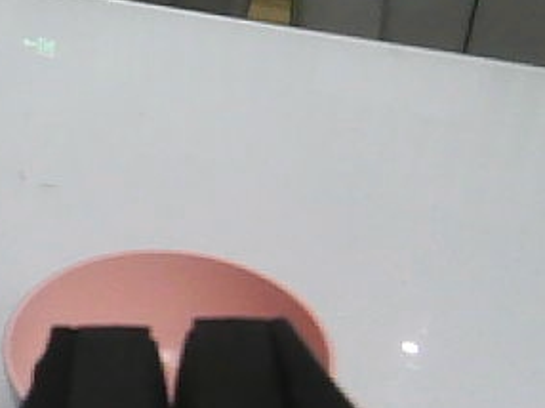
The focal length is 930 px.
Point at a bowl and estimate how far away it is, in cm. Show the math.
Location: (161, 290)
Edge pixels: (6, 328), (309, 312)
Apparent size = sqrt((309 - 6)**2 + (328 - 312)**2) = 303 px
Physical size ~ 13.4 cm
Depth = focal length * physical size / apparent size = 930 * 13.4 / 303 = 41.1 cm
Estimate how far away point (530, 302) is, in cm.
52.4
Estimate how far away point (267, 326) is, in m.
0.110
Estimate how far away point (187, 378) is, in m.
0.105
